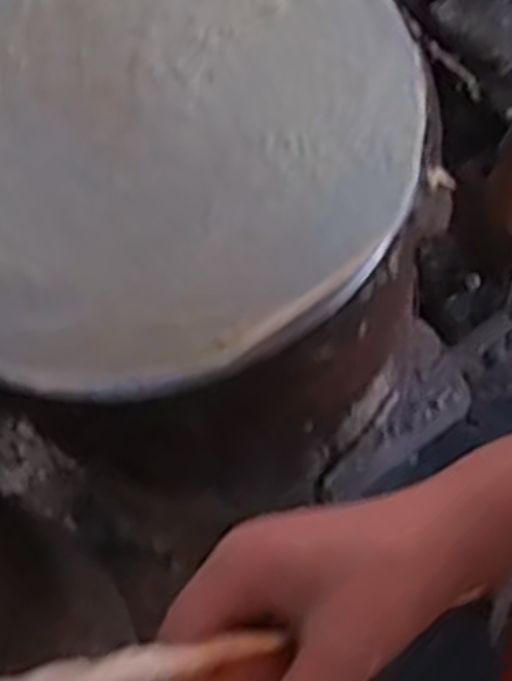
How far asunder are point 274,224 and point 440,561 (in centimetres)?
32.8

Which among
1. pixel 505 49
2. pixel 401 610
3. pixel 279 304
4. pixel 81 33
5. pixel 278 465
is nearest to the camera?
pixel 401 610

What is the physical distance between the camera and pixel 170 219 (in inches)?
25.48

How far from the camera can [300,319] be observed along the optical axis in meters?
0.621

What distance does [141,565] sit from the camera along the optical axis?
104.6 centimetres

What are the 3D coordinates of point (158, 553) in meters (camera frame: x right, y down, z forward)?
(-0.092, 0.201, 1.025)

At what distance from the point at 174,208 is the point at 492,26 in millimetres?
324

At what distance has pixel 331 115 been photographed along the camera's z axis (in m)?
0.662

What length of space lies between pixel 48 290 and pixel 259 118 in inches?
6.79

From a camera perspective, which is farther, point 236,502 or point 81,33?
point 236,502

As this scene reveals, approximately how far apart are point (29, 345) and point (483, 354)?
0.647m

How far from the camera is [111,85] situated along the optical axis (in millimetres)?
682

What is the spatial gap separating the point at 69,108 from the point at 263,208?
0.147m

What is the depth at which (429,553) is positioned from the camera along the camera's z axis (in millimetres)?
353

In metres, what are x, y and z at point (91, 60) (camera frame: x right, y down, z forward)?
(-0.110, -0.188, 0.691)

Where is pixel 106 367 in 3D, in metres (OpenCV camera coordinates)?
(-0.088, 0.015, 0.627)

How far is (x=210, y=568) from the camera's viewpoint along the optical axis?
1.236 ft

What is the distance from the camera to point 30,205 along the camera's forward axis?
65.7 cm

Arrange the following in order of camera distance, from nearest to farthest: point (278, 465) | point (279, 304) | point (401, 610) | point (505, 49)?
point (401, 610), point (279, 304), point (505, 49), point (278, 465)

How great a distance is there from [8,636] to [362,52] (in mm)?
424

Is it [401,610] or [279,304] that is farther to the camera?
[279,304]

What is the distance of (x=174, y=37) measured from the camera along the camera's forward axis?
689 mm

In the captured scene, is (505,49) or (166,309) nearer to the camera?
(166,309)
